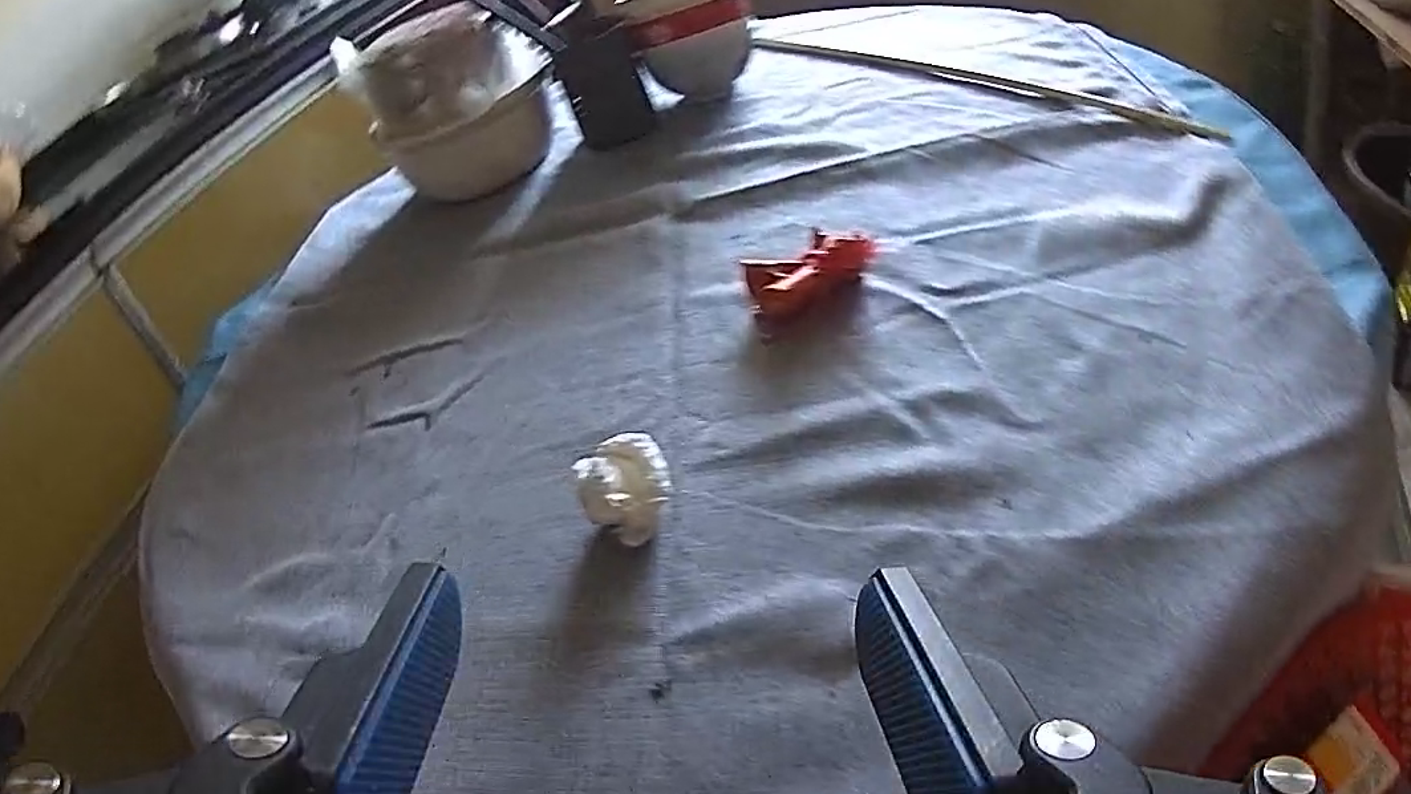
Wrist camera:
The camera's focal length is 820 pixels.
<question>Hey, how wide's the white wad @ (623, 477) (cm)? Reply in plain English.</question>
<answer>The width of the white wad @ (623, 477) is 4 cm.</answer>
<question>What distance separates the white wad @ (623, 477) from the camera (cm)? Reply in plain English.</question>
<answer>The white wad @ (623, 477) is at a depth of 36 cm.</answer>
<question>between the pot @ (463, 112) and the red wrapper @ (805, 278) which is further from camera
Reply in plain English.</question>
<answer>Of the pot @ (463, 112) and the red wrapper @ (805, 278), the one sitting further away is the pot.</answer>
